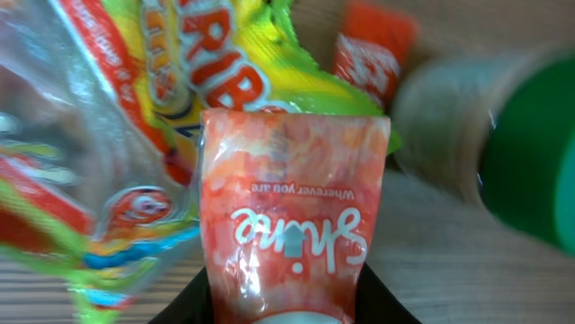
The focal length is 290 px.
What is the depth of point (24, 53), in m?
0.112
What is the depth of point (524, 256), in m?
0.216
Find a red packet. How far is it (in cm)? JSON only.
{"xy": [292, 166], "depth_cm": 6.9}
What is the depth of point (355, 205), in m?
0.070
